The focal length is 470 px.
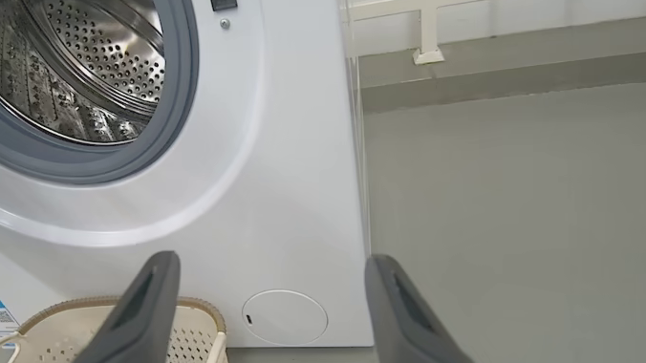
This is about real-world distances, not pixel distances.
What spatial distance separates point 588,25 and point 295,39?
3.690ft

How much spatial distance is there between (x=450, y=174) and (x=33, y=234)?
703 millimetres

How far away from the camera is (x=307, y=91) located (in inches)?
15.71

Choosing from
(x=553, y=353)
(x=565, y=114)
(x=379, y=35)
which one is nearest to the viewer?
(x=553, y=353)

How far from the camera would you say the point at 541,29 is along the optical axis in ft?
4.123

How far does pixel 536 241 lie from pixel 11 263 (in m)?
0.725

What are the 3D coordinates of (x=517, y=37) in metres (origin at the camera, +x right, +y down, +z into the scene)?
(0.478, -0.359, 1.251)

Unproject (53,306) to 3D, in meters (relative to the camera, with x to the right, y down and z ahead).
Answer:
(-0.358, 0.167, 0.578)

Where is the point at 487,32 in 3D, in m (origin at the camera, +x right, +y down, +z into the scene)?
(0.414, -0.379, 1.271)

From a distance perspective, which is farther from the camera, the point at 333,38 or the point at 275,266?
the point at 275,266

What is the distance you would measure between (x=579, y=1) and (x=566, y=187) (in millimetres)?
625

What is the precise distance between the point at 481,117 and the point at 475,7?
0.335 metres

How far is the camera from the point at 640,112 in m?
1.007

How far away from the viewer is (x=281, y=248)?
49.7 cm

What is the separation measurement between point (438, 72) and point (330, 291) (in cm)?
77.1

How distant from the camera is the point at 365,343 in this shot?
0.570m

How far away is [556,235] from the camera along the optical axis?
2.428 feet

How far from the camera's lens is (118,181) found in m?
0.488

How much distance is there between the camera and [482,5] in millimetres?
1230

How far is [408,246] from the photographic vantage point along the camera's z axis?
75.6cm

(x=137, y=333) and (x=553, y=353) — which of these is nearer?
(x=137, y=333)

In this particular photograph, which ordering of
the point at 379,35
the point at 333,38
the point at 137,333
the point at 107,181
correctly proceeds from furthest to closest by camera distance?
the point at 379,35
the point at 107,181
the point at 333,38
the point at 137,333

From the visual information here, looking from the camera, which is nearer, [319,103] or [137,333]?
[137,333]
